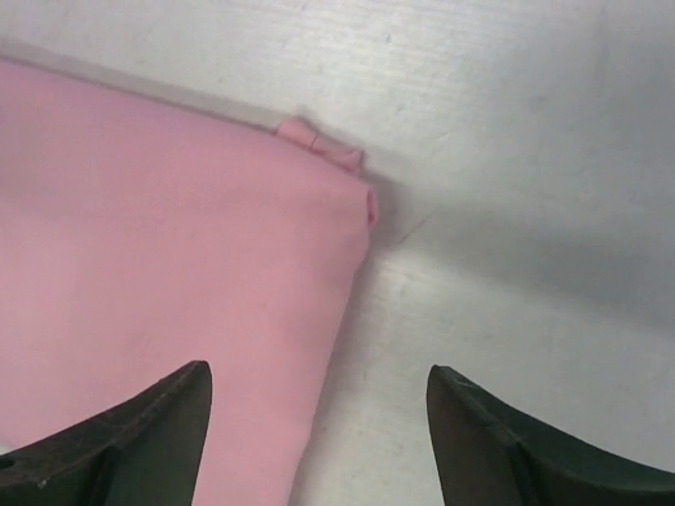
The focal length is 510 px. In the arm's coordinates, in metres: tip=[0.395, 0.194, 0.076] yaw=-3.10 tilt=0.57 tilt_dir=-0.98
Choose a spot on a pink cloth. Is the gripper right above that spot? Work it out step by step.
Pink cloth: pixel (114, 238)
Where the gripper would land: (374, 292)
Error right in the image ≈ -0.123 m
Error up in the image ≈ 0.013 m
Image right, in the arm's axes = (cos(yaw), sin(yaw)) = (cos(-3.10), sin(-3.10)) = (-0.999, -0.042)
Image up, in the arm's axes = (-sin(yaw), cos(yaw)) = (0.042, -0.999)
Move = error right × image right + error up × image up = -0.123 × (-0.999, -0.042) + 0.013 × (0.042, -0.999) = (0.123, -0.008) m
New position = tip + move = (0.395, 0.194) + (0.123, -0.008) = (0.518, 0.186) m
Distance to move = √(0.123² + (-0.008)²) = 0.123 m
Lined up (within 0.02 m)? 0.123 ≥ 0.02, so no
